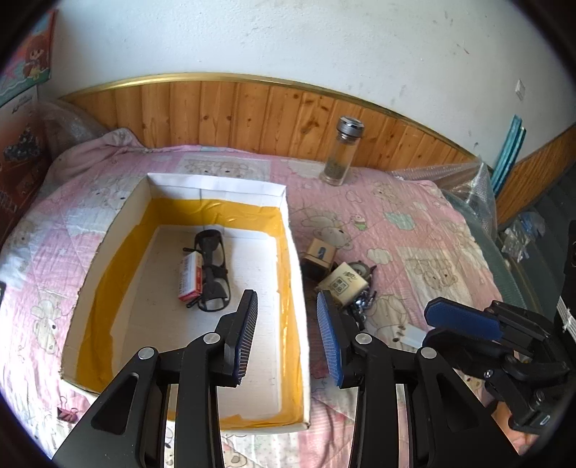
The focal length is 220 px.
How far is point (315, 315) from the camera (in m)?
0.322
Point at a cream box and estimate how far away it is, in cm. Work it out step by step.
Position in the image: (343, 283)
Endpoints: (330, 273), (355, 298)
Apparent size = sqrt((355 - 330)^2 + (298 - 273)^2) = 35 px
Real size ≈ 5.5 cm
Distance = focal length * real size / apparent size = 220 * 5.5 / 35 = 34.6 cm
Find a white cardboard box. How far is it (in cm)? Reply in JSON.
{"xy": [215, 185], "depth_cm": 30.7}
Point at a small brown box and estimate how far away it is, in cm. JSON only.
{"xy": [320, 253], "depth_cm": 34.6}
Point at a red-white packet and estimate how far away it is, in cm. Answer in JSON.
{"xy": [189, 277], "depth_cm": 29.0}
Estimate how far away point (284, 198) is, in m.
0.314
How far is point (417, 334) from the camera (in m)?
0.301
